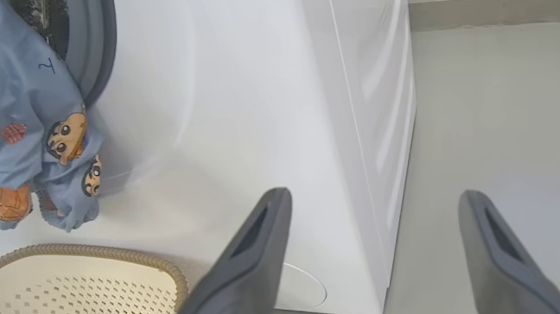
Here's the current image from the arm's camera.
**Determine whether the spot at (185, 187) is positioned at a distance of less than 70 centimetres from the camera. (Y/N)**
Y

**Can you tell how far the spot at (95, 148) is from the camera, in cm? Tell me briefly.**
38.0 centimetres, roughly.

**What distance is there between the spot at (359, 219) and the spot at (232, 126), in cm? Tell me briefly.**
Around 13.4 centimetres.

